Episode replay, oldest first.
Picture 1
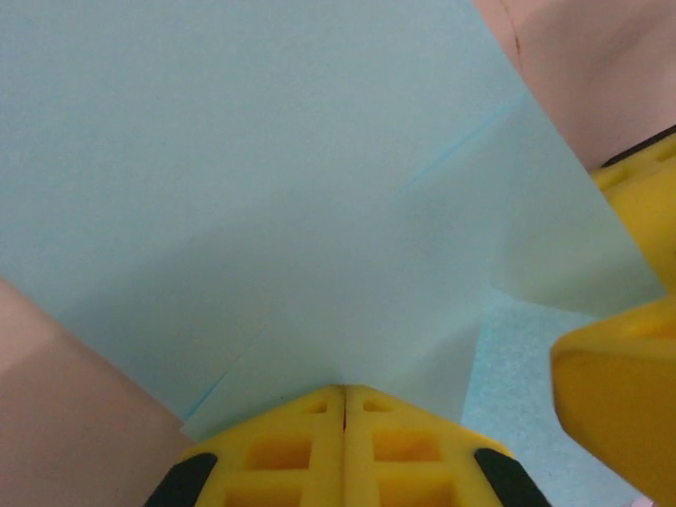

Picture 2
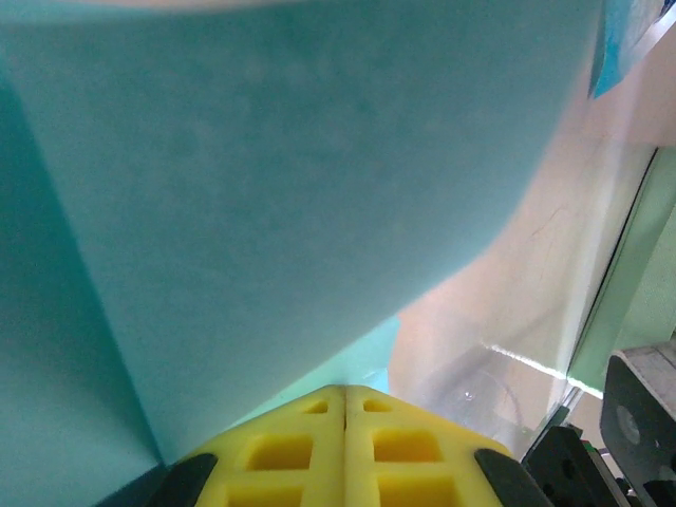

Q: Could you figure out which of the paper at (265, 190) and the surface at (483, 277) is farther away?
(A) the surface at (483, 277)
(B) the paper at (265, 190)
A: A
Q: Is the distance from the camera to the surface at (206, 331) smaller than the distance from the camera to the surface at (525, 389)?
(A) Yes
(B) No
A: A
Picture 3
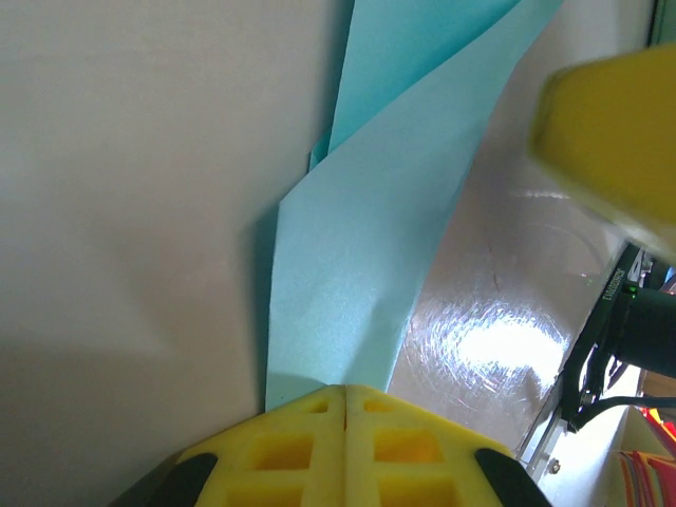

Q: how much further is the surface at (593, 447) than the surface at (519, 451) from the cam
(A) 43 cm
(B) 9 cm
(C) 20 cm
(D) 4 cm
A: C
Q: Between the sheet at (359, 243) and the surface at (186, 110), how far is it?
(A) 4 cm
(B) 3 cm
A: A
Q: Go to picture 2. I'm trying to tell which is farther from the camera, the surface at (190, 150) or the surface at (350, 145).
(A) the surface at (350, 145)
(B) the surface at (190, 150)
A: A
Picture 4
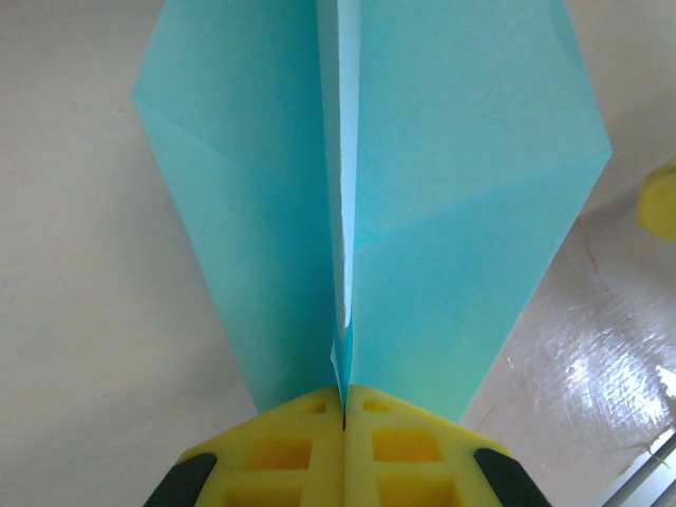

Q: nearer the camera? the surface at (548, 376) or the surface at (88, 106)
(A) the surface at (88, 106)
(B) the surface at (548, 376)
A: A
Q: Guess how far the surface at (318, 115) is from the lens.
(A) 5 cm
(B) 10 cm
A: B
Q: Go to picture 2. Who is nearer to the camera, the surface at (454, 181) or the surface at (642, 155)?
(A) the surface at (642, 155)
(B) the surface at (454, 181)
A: B
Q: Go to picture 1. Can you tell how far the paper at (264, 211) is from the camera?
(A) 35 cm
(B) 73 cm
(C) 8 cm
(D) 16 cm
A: C
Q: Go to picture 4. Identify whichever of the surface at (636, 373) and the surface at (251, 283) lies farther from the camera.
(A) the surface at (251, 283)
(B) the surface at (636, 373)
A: B
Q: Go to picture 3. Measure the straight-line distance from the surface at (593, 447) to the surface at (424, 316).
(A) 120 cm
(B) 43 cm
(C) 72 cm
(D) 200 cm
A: B
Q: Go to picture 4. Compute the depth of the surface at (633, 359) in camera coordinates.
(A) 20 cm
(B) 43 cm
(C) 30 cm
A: A
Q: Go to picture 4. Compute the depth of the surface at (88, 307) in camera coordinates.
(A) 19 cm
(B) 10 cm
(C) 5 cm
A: B
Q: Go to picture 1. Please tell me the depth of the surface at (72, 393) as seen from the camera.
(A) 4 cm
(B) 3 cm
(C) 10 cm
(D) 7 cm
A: D
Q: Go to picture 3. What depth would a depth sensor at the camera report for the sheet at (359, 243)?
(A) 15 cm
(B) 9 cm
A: B
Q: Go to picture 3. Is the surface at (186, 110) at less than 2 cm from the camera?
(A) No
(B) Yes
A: A
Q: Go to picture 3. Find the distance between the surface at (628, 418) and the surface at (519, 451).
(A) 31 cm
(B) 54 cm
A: B
